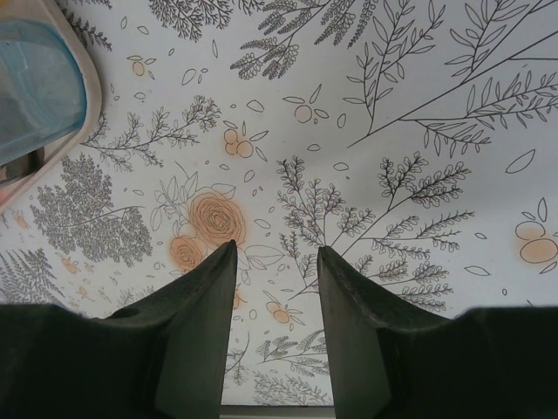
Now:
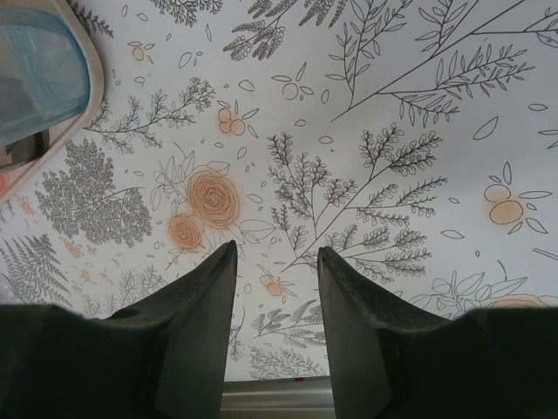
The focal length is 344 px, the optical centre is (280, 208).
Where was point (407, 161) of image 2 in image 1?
[430, 193]
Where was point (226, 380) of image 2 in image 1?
[227, 401]
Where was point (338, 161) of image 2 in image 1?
[354, 190]
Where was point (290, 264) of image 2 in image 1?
[299, 292]
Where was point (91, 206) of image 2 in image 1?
[88, 223]
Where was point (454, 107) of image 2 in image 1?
[486, 138]
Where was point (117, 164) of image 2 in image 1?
[115, 182]
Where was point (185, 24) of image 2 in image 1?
[189, 39]
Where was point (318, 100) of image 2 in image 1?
[334, 125]
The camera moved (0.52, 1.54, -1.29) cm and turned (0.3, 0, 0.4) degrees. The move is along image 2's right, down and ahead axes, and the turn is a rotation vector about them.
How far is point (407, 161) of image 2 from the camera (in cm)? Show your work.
Match in image 1: (430, 193)
Lens distortion: small
With the camera's turn undone = (430, 193) rotated by (-0.3, 0, -0.4) degrees = (430, 194)
Parallax in y = 194 − 161 = 33 px
Pixels from centre = 194 − 208 = -14 px
Depth = (focal length × move down − pixels from centre × move ahead) / parallax = (344 × 1.54 − (-14) × (-1.29)) / 33 = (529.76 − 18.06) / 33 = 511.7 / 33 = 15.5 cm
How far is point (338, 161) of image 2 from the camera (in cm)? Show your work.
Match in image 1: (354, 190)
Lens distortion: small
With the camera's turn undone = (354, 190) rotated by (-0.3, 0, -0.4) degrees = (354, 191)
Parallax in y = 191 − 161 = 30 px
Pixels from centre = 191 − 208 = -17 px
Depth = (focal length × move down − pixels from centre × move ahead) / parallax = (344 × 1.54 − (-17) × (-1.29)) / 30 = (529.76 − 21.93) / 30 = 507.83 / 30 = 16.9 cm
